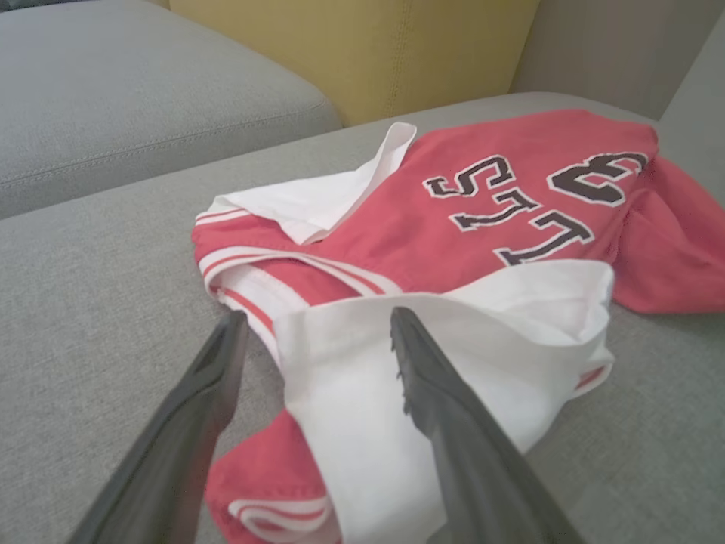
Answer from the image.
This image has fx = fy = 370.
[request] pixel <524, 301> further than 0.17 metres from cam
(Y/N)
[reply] N
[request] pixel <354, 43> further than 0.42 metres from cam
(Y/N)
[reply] Y
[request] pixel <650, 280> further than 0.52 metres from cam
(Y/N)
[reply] N
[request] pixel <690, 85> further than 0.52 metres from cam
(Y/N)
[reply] Y
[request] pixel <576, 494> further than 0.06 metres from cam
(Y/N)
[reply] Y
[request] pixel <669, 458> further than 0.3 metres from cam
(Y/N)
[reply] N
